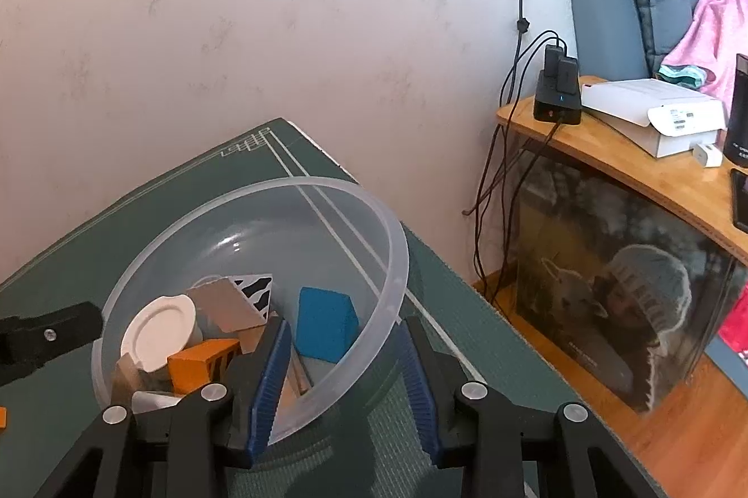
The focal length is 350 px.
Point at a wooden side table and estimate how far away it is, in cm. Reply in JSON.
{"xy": [643, 177], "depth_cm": 34.4}
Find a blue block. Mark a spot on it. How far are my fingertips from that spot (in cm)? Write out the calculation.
Where the fingertips would meet: at (350, 330), depth ≈ 12.9 cm
Blue block: at (325, 326), depth ≈ 17.4 cm
Ahead = object depth - fingertip depth = 17.4 - 12.9 = 4.5 cm
Right of the fingertips ≈ -1.2 cm
Down from the fingertips ≈ 1.1 cm
Total distance = sqrt(ahead^2 + right^2 + down^2) = sqrt(4.5^2 + (-1.2)^2 + 1.1^2) = 4.8 cm
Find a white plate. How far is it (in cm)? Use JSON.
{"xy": [160, 332], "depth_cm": 19.6}
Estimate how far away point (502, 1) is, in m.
0.548
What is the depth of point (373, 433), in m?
0.140
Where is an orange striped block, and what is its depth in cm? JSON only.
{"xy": [202, 366], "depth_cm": 15.6}
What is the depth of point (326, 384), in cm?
12.9
